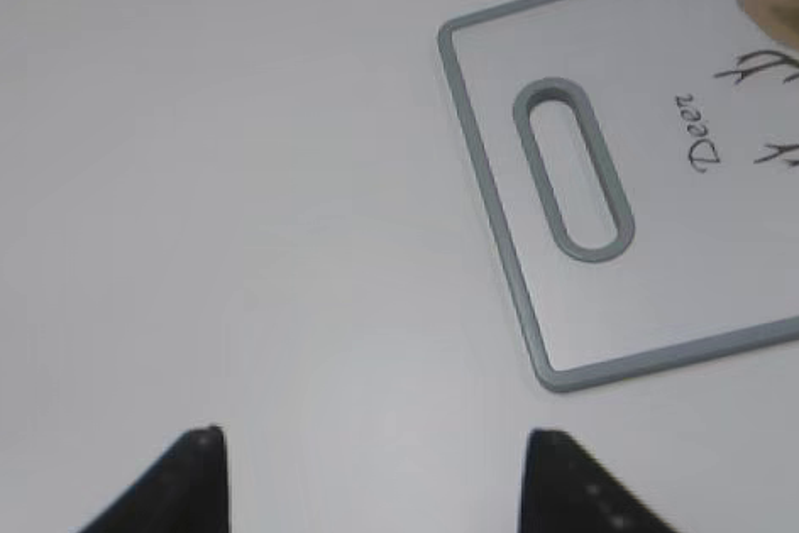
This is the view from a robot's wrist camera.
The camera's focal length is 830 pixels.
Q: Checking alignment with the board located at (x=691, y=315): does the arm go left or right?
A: right
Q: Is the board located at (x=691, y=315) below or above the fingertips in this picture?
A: above
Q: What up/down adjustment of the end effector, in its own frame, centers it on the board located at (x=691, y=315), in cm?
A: down by 8.5 cm
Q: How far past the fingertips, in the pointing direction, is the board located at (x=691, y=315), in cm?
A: 26.1 cm
